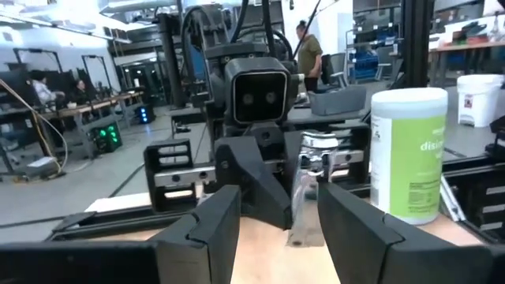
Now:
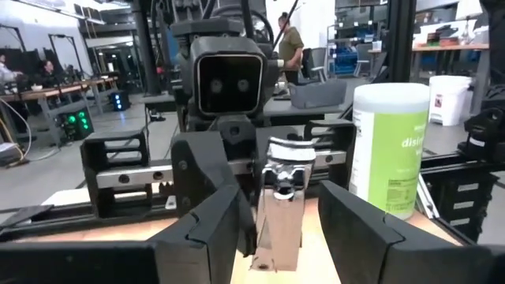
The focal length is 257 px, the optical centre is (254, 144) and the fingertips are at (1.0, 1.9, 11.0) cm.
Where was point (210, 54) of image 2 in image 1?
[243, 73]
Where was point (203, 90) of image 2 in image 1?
[237, 103]
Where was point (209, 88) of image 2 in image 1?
[242, 101]
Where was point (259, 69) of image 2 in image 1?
[284, 83]
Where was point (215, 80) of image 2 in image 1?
[247, 94]
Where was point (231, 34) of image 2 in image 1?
[256, 54]
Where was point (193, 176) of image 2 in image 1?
[232, 174]
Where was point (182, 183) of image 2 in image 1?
[223, 180]
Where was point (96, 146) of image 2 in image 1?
[153, 151]
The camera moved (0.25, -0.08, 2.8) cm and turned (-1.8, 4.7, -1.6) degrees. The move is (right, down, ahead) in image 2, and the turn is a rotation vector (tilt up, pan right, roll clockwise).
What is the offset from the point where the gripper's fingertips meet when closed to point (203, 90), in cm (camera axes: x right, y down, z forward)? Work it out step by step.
Same point in image 1: (237, 103)
Lens distortion: small, but there's too little parallax to triangulate reliably
Depth by eye ≈ 17.6 cm
Right of the camera = (x - centre x) * depth / focal length = (203 - 254) * 17.6 / 257 = -3.5 cm
Down from the camera = (y - centre y) * depth / focal length = (90 - 144) * 17.6 / 257 = -3.7 cm
From the fingertips = (right, down, depth) - fingertips = (-3.5, -3.7, 17.6) - (1.0, 1.9, 11.0) = (-4.5, -5.6, 6.6) cm
Between the fingers? no
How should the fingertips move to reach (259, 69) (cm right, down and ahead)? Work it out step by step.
Same point in image 1: (284, 83)
Lens distortion: small
Without the rotation = (284, 83) rotated by (1.8, -4.7, 1.6) degrees = (265, 75)
Shift in x = 265 - 259 = 6 px, too small to triangulate
Depth by eye ≈ 17.7 cm
Right of the camera = (x - centre x) * depth / focal length = (259 - 254) * 17.7 / 257 = 0.3 cm
Down from the camera = (y - centre y) * depth / focal length = (69 - 144) * 17.7 / 257 = -5.2 cm
From the fingertips = (right, down, depth) - fingertips = (0.3, -5.2, 17.7) - (1.0, 1.9, 11.0) = (-0.7, -7.1, 6.7) cm
Between the fingers? no
